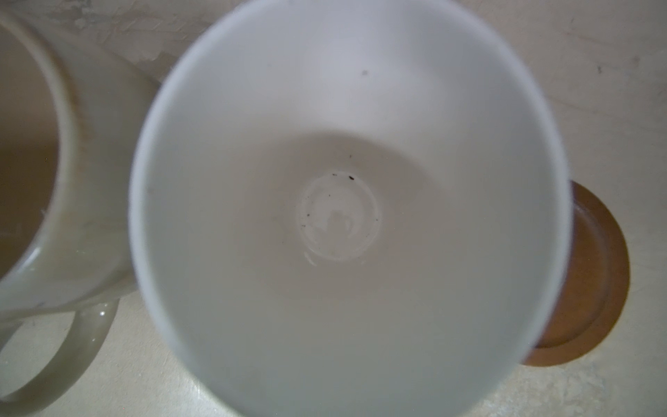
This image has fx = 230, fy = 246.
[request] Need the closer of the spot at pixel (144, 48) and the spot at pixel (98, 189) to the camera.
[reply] spot at pixel (98, 189)
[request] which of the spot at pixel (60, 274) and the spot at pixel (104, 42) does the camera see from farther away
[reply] spot at pixel (104, 42)
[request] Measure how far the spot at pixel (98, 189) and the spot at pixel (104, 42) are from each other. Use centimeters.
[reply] 16.5
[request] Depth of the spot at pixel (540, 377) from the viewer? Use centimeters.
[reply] 15.0
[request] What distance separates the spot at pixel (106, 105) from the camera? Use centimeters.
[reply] 7.1
